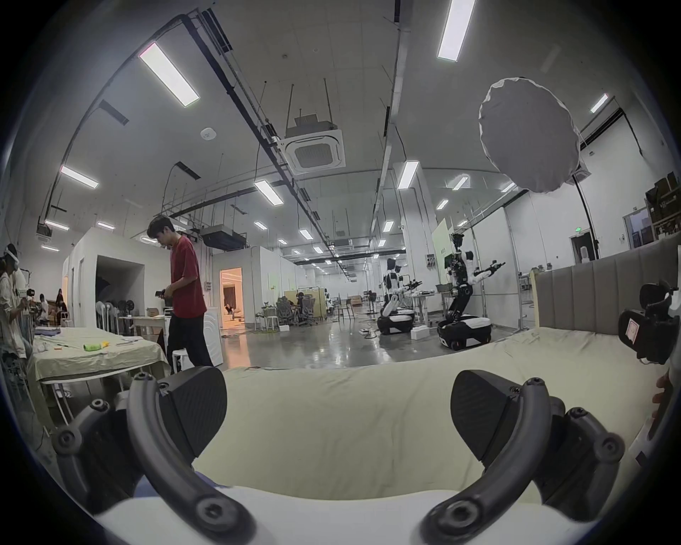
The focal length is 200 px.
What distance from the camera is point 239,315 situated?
7007 millimetres

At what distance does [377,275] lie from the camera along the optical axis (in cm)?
782.9

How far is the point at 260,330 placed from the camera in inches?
246.60

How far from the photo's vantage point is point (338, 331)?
5.216 metres

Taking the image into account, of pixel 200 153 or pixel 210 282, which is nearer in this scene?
pixel 200 153

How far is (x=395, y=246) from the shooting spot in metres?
8.017

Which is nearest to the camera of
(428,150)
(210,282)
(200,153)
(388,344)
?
(388,344)

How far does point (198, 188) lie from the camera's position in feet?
18.703

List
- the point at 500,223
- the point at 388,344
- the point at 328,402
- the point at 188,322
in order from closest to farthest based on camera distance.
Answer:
1. the point at 328,402
2. the point at 188,322
3. the point at 500,223
4. the point at 388,344

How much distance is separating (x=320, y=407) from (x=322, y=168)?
386.4cm

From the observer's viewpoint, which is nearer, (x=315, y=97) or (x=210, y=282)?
(x=315, y=97)

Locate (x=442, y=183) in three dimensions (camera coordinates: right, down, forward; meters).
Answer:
(4.020, -3.562, 6.825)

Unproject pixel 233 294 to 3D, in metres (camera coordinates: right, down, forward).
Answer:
(-4.176, 0.810, 7.151)

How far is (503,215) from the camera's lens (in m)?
2.181

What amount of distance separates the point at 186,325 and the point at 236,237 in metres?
6.109

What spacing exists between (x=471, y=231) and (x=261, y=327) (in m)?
6.467

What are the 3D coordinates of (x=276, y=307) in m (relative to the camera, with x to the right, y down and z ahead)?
(-2.247, 1.177, 6.790)

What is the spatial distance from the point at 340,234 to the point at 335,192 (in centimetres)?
202.6

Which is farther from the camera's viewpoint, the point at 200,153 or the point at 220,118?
the point at 200,153

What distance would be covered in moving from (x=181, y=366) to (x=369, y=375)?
1.609m

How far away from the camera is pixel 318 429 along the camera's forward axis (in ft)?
1.462

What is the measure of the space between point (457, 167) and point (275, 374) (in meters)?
8.587

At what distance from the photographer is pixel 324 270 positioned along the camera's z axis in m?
8.203
